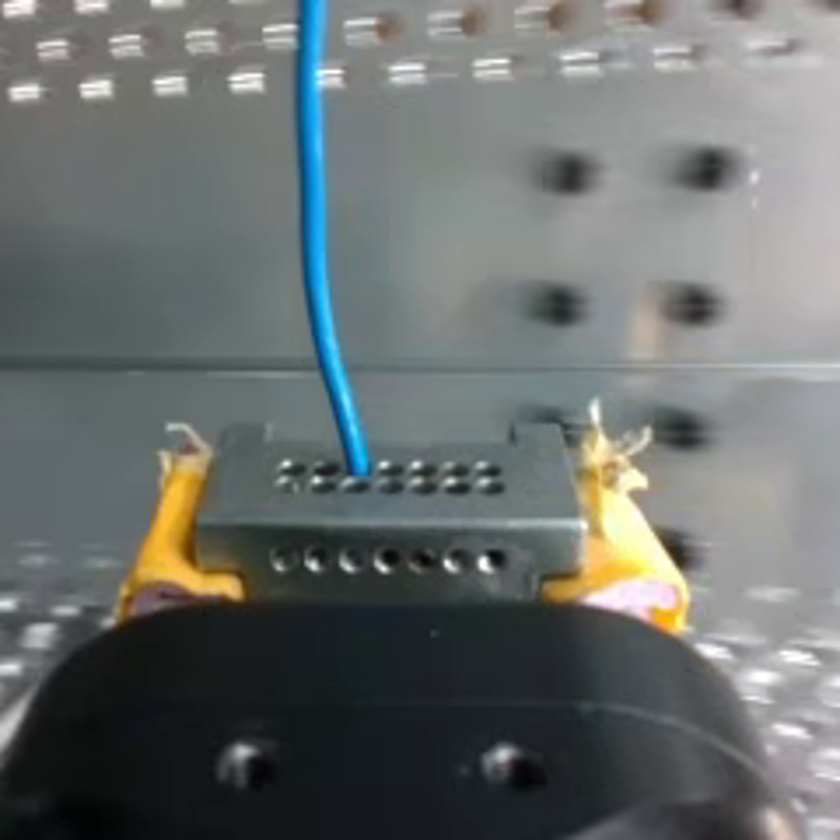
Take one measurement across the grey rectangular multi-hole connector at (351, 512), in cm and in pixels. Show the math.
Actual size ≈ 4.1 cm
Endpoints: (201, 512), (579, 512)
Size in the image = 579 - 201 = 378 px
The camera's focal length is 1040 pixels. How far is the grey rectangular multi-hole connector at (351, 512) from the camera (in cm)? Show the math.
Distance = focal length * actual size / size in the image = 1040 * 4.1 / 378 = 11.3 cm
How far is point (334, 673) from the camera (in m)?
0.080
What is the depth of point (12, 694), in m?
0.313
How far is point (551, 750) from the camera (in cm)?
7.3
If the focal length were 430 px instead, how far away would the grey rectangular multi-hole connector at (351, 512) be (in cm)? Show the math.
Distance = focal length * actual size / size in the image = 430 * 4.1 / 378 = 4.7 cm
